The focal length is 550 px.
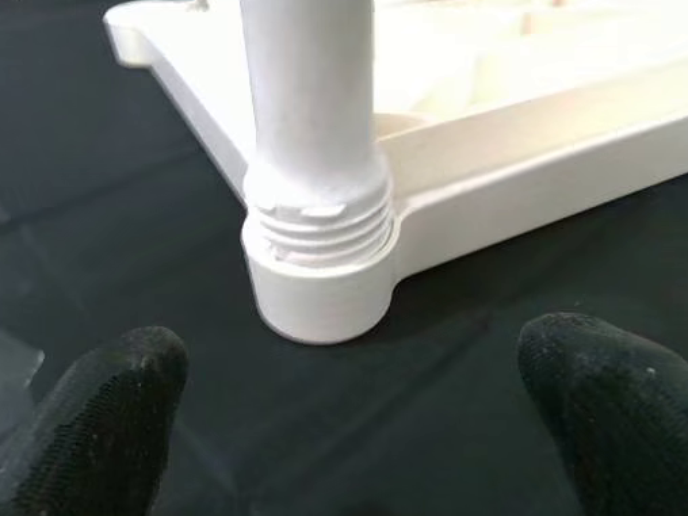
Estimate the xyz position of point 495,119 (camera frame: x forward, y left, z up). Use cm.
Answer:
(20.6, -5.4, 4.9)

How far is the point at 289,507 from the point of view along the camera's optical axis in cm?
15.4

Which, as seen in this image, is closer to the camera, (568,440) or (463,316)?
(568,440)

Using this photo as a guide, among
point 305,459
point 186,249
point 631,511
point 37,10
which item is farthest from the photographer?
point 37,10

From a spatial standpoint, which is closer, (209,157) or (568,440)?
(568,440)

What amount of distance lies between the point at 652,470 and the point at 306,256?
11.9 centimetres

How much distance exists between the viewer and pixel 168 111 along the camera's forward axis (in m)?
0.357

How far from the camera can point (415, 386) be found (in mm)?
190

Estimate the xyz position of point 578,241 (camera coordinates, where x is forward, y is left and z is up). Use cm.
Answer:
(24.9, -10.1, 0.7)

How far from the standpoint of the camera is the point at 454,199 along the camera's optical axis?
211 millimetres

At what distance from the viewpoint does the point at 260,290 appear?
195 millimetres

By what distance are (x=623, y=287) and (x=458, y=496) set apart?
0.118 m

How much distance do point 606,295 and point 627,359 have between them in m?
0.159

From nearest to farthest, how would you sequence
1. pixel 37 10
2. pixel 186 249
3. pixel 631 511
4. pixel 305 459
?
pixel 631 511, pixel 305 459, pixel 186 249, pixel 37 10

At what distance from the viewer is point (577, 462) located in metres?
0.085

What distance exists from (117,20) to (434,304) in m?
0.319

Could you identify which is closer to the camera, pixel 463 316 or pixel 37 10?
pixel 463 316

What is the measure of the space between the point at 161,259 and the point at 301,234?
3.79 inches

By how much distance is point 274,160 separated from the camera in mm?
162

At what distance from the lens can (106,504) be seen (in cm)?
6.7

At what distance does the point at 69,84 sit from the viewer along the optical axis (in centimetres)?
39.9

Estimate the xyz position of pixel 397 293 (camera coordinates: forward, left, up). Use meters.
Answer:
(0.224, -0.020, -0.014)
